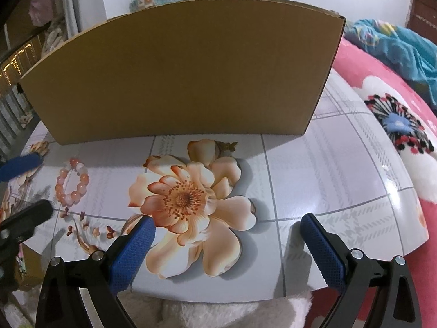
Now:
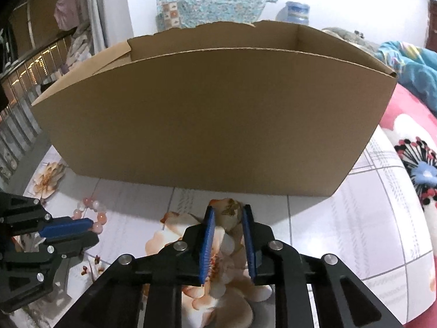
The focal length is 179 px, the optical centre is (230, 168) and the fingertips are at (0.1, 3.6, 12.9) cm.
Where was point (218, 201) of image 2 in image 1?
[196, 142]
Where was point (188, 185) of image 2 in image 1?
[168, 132]
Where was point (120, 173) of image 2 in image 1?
[102, 132]
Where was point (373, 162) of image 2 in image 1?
[341, 108]
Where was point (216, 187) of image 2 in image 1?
[194, 130]
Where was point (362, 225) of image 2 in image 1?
[336, 158]
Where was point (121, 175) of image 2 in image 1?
[104, 134]
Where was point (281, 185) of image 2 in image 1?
[254, 121]
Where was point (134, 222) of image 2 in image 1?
[117, 171]
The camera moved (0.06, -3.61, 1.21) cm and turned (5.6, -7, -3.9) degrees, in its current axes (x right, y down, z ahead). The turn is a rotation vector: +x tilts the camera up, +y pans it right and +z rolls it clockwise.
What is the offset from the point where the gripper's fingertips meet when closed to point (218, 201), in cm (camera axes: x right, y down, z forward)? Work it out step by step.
Same point in image 1: (196, 142)
Lens distortion: small
Without the rotation = (196, 142) rotated by (-5.6, 7, 3.9) degrees = (220, 158)
Disparity in y = 158 - 201 = -43 px
Pixels from centre = 158 - 168 = -10 px
Depth = (focal length · move down - pixels from centre · move ahead) / disparity = (179 · (-3.61) - (-10) · 1.21) / (-43) = (-646.19 - (-12.1)) / (-43) = -634.09 / (-43) = 14.7 cm
Right of the camera = (x - centre x) · depth / focal length = (218 - 230) · 14.7 / 179 = -1.0 cm
Down from the camera = (y - centre y) · depth / focal length = (201 - 168) · 14.7 / 179 = 2.7 cm
From the fingertips = (right, down, depth) - fingertips = (-1.0, 2.7, 14.7) - (0.1, 3.6, 12.9) = (-1.1, -0.9, 1.8) cm
Would the fingertips close on that exact spot? no
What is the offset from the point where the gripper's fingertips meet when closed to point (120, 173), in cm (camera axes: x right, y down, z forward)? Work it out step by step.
Same point in image 1: (102, 132)
Lens distortion: too large to triangulate
Depth by eye ≈ 14.7 cm
Right of the camera ≈ -10.5 cm
Down from the camera ≈ 0.5 cm
From the fingertips = (right, down, depth) - fingertips = (-10.5, 0.5, 14.7) - (0.1, 3.6, 12.9) = (-10.6, -3.1, 1.8) cm
Would the fingertips close on that exact spot? no
